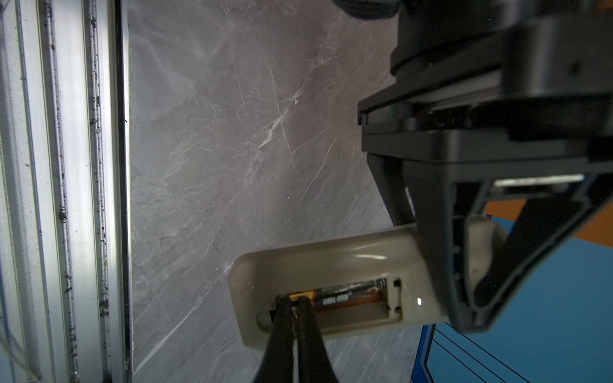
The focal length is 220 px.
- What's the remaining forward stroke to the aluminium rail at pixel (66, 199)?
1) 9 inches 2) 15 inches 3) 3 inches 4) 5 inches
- 4
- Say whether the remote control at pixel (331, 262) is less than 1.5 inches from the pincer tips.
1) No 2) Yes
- 2
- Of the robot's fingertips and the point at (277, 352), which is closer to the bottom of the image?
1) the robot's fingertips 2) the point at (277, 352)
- 2
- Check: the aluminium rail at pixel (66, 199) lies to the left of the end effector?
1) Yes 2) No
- 1
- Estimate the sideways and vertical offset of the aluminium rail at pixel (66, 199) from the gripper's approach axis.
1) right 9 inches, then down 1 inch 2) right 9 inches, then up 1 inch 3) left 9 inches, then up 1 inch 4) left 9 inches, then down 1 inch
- 4
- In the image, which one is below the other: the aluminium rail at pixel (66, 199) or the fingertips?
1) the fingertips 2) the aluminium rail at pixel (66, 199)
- 1
